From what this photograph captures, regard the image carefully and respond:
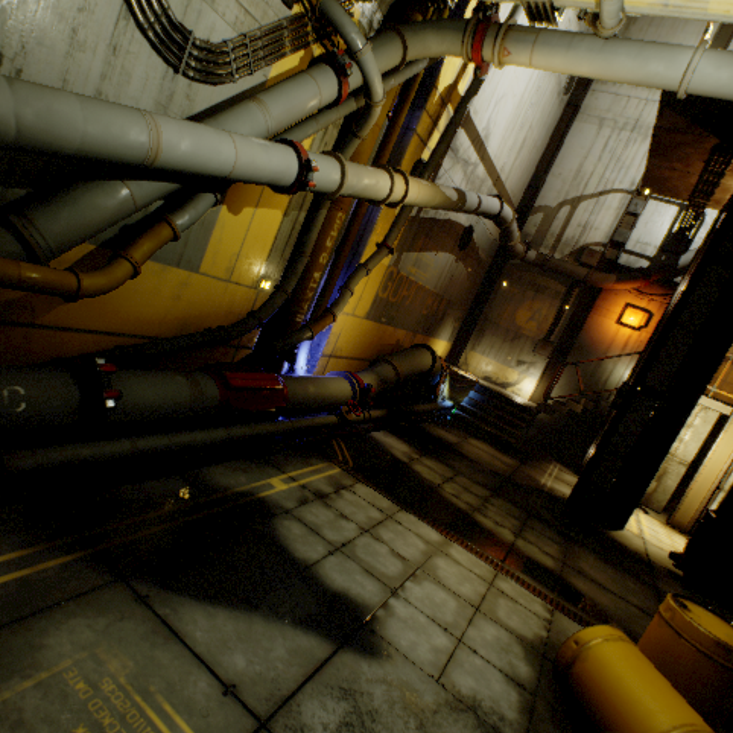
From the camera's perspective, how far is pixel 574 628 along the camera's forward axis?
600 centimetres

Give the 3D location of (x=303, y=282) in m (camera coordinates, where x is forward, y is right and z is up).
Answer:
(8.82, -1.18, 1.54)

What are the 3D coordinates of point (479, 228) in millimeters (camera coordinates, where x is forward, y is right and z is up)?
(16076, 3624, 4469)

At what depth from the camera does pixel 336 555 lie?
523 cm

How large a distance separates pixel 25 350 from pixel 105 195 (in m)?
2.08

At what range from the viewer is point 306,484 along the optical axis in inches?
258

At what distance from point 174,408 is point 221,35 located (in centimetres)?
444

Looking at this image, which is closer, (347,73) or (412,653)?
(412,653)

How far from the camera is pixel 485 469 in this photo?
11.3 m

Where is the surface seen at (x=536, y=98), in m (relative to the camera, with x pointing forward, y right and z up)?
(15.13, 5.09, 8.14)

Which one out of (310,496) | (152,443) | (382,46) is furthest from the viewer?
(382,46)

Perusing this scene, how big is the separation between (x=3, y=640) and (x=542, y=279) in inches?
718

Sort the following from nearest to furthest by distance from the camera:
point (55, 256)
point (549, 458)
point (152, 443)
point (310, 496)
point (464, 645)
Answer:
point (55, 256) → point (464, 645) → point (152, 443) → point (310, 496) → point (549, 458)

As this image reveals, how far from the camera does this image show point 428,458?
10.2 m

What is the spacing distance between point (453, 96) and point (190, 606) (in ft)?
36.4

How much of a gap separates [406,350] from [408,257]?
7.84 feet

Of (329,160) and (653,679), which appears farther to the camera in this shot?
(329,160)

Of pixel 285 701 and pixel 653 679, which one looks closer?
pixel 285 701

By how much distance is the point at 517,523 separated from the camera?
870 centimetres

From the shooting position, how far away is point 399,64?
7599 millimetres

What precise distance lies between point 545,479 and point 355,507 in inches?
311

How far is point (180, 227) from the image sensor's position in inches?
214

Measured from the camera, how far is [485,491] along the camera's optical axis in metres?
9.67
